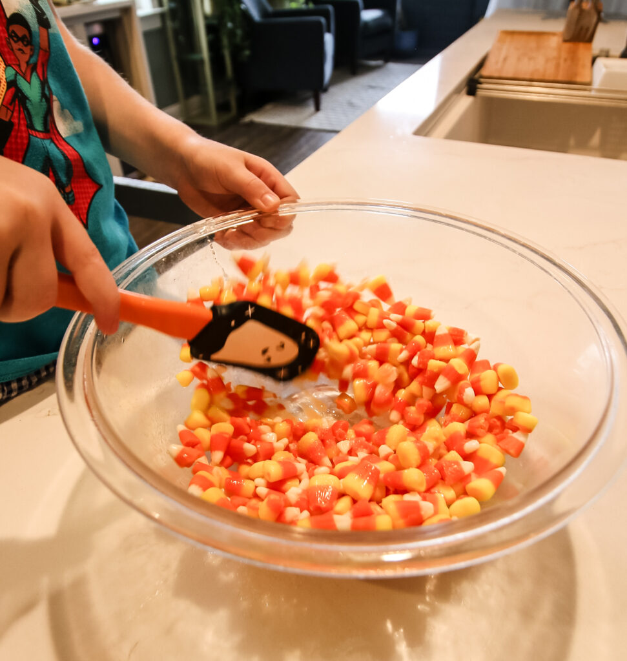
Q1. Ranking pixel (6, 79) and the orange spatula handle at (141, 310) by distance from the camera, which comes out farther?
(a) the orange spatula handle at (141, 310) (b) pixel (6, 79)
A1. b

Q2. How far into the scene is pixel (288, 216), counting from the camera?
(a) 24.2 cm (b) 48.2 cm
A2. b

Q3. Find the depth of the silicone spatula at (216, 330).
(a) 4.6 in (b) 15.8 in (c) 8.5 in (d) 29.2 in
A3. b

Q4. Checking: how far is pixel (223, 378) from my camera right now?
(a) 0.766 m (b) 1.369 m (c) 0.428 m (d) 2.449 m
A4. c

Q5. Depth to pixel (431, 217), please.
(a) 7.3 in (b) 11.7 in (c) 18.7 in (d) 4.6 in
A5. c

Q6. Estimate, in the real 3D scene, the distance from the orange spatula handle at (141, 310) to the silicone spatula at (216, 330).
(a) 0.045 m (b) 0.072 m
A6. a

